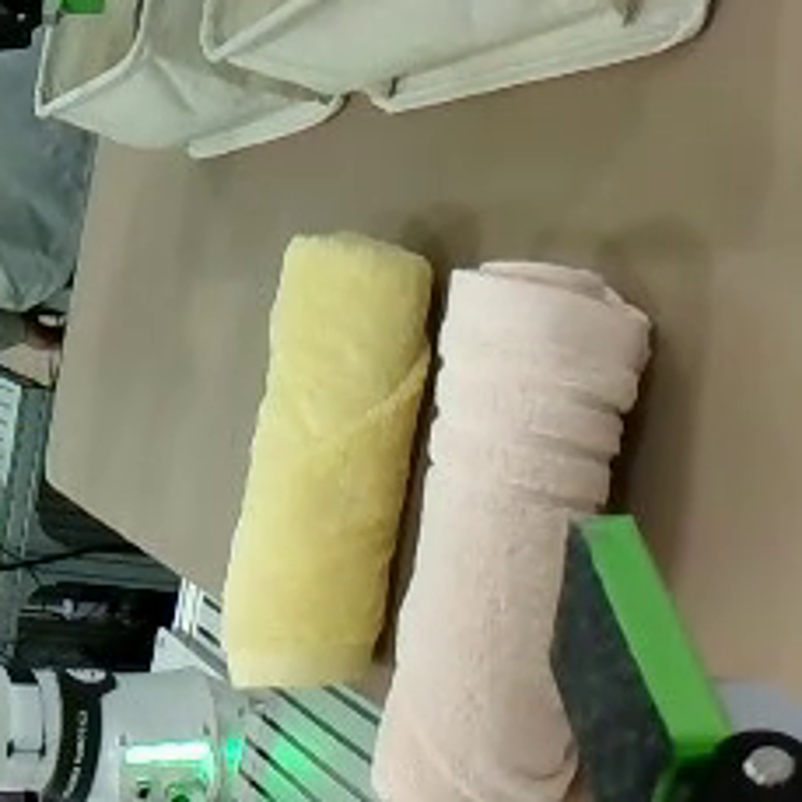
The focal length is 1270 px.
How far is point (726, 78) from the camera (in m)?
0.46
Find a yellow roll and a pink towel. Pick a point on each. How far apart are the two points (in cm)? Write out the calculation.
Yellow roll: pixel (348, 341), depth: about 59.8 cm
Pink towel: pixel (544, 355), depth: about 44.7 cm
Offset across the image: about 5.8 cm
Depth offset = 59.8 - 44.7 = 15.1 cm
Total distance = sqrt(offset across the image^2 + depth offset^2) = sqrt(5.8^2 + 15.1^2) = 16.2 cm
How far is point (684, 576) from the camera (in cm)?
43.3
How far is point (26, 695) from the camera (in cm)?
105.1
